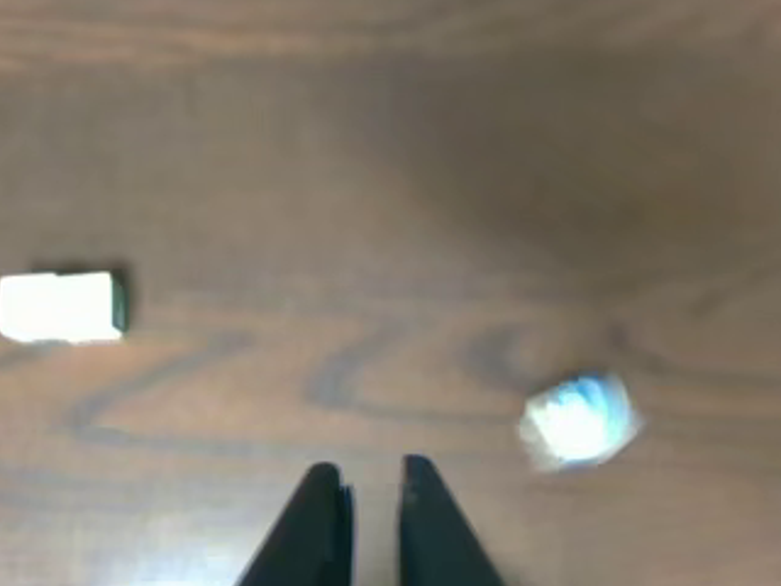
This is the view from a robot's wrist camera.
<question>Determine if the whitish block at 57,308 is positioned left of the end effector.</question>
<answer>Yes.</answer>
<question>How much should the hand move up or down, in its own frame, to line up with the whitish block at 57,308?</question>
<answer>Down 5.6 in.</answer>
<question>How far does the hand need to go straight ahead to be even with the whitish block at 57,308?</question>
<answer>Roughly 11.9 in.</answer>
